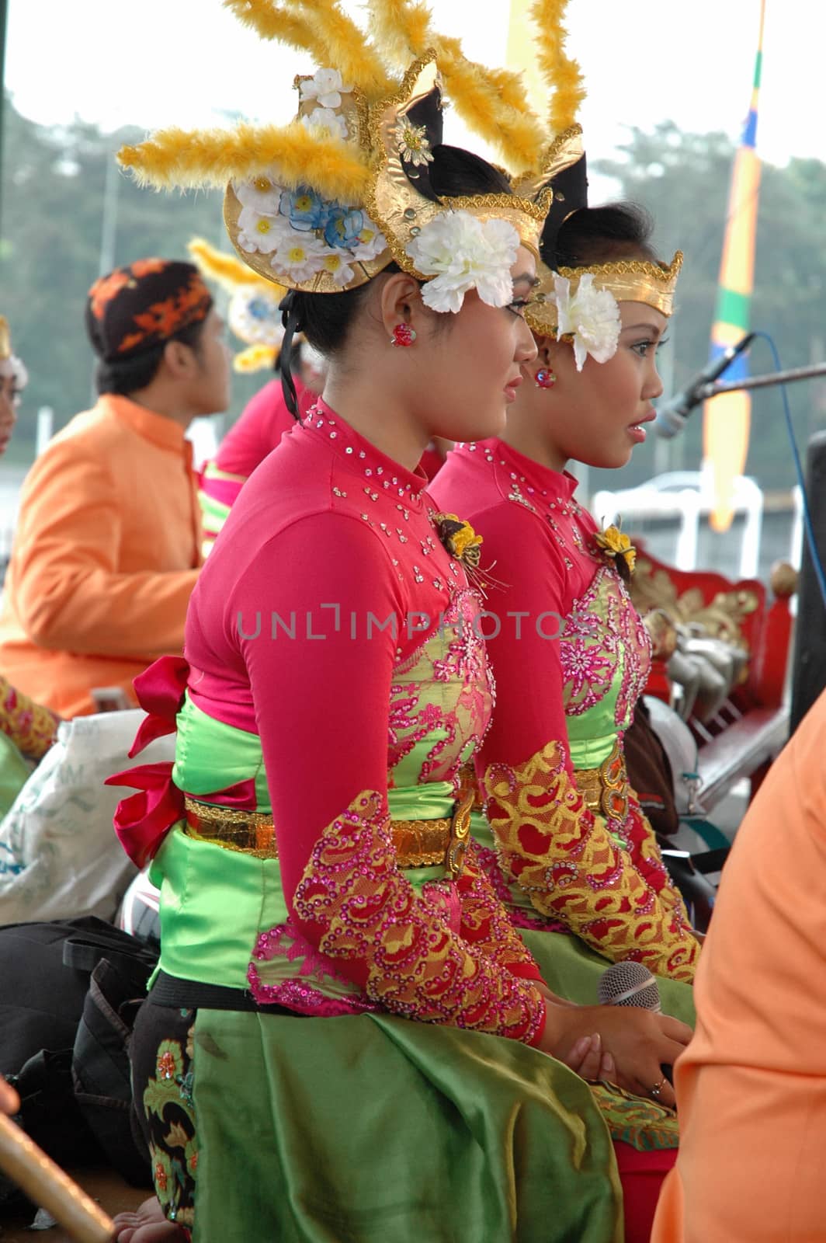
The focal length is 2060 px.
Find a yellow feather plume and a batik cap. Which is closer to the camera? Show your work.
Yellow feather plume: at (250, 159), depth ≈ 168.3 cm
Batik cap: at (144, 308), depth ≈ 321.4 cm
Depths: 168.3 < 321.4
Closer: yellow feather plume
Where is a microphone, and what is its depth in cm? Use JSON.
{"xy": [631, 992], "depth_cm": 176.3}
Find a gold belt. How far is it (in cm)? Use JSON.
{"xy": [405, 833], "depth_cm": 168.1}
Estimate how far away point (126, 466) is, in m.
3.026
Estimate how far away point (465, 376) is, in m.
1.722
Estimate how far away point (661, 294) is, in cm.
205.7
